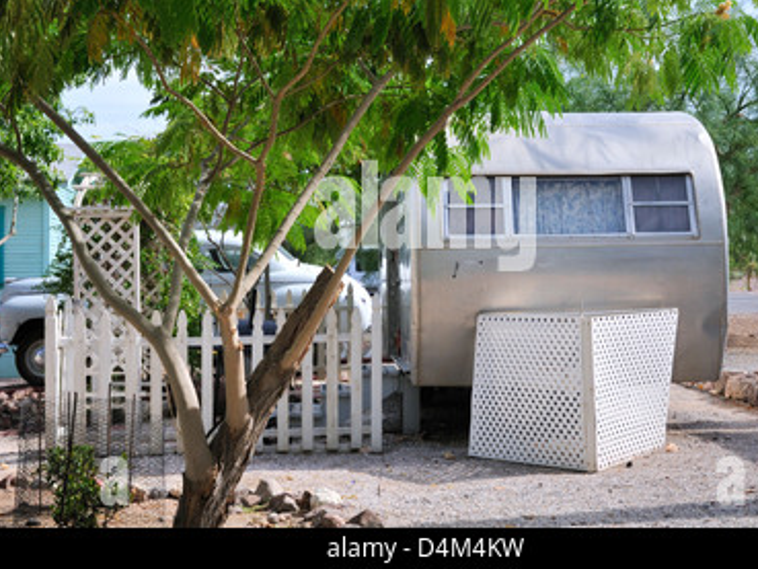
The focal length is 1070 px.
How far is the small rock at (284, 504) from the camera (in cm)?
604.5
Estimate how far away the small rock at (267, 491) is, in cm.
636.9
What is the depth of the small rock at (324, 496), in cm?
620.7
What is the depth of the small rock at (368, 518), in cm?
563.7
